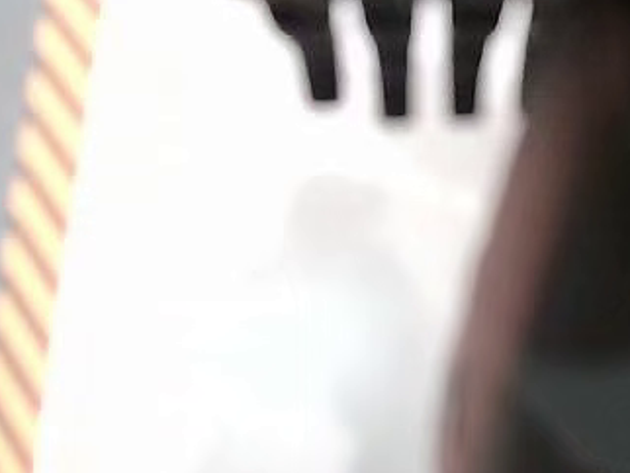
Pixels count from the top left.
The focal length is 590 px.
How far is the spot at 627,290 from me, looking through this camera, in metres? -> 0.065
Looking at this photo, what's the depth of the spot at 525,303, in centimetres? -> 7.8
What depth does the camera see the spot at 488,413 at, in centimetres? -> 9.6
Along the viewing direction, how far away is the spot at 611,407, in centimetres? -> 8.8
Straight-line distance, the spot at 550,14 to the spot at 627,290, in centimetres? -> 3.4
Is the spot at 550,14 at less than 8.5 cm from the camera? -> yes
